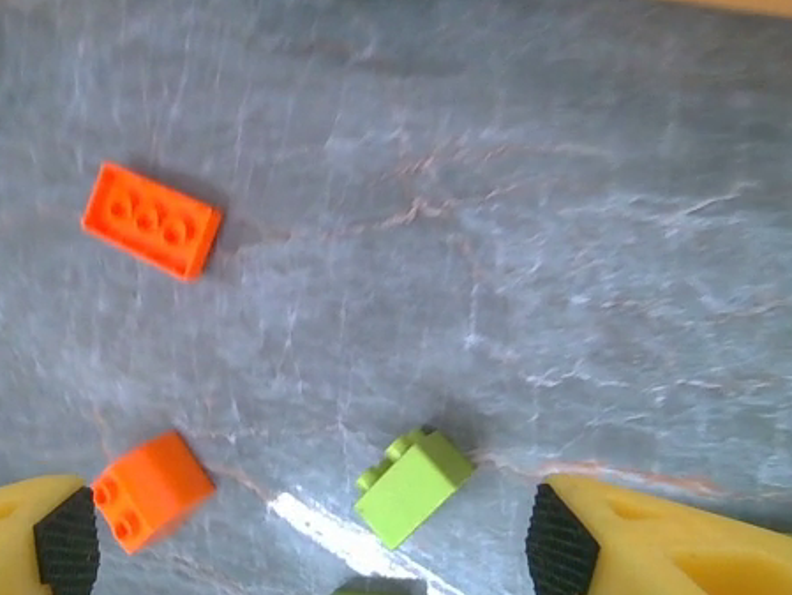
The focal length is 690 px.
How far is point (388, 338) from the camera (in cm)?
26.3
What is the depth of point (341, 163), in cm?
27.8
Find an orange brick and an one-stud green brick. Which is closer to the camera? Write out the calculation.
Orange brick: pixel (154, 486), depth: about 27.5 cm
One-stud green brick: pixel (425, 468), depth: about 22.1 cm
Compare the depths: 22.1 < 27.5
Answer: one-stud green brick
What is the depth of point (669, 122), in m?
0.23
